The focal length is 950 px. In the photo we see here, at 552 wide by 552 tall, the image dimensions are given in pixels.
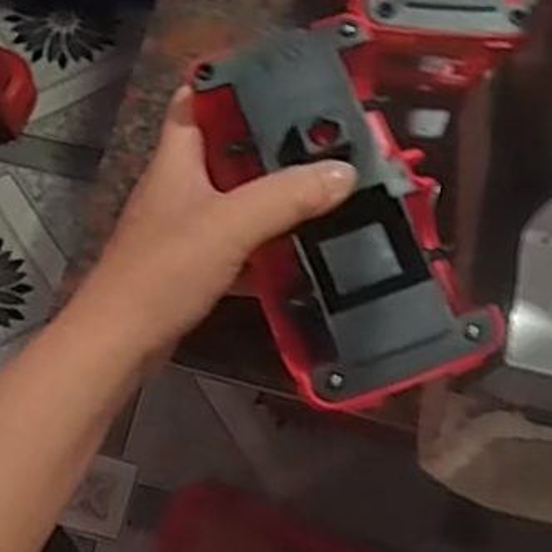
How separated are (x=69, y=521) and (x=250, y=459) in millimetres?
214

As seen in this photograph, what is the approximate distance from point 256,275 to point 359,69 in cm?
10.2

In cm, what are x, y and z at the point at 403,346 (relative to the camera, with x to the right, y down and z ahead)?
(4.8, 2.6, 35.9)

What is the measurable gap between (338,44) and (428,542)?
2.497 ft

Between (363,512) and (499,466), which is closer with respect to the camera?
(499,466)

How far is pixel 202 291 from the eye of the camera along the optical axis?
354 mm

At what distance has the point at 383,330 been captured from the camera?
0.360m

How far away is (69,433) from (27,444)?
0.015m

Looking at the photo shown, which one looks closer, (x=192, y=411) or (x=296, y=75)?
(x=296, y=75)

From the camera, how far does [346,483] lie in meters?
1.080

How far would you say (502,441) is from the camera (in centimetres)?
42.7

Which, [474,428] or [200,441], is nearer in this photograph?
[474,428]

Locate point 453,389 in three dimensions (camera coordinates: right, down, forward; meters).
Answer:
(0.078, 0.050, 0.426)

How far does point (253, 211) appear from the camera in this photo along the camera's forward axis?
0.352 meters

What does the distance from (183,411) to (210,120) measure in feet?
2.413

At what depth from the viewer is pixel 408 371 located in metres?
0.357

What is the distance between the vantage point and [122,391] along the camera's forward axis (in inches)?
13.94

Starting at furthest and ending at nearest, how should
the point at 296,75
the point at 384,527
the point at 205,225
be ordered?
the point at 384,527
the point at 296,75
the point at 205,225

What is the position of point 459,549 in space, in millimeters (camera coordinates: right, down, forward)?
(199, 296, 1056)

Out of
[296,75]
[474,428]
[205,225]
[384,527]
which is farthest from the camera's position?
[384,527]

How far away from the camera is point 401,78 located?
0.486 m

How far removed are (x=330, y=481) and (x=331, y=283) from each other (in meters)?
0.754

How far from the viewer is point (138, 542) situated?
41.82 inches
